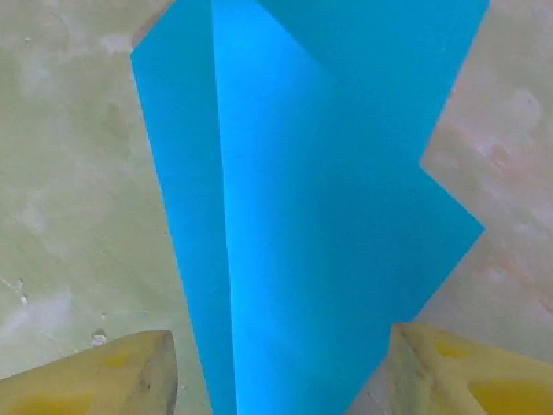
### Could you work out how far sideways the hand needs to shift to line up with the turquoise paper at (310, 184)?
0.007 metres right

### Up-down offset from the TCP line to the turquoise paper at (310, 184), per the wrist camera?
0.011 metres up

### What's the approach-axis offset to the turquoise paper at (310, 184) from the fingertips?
0.040 metres

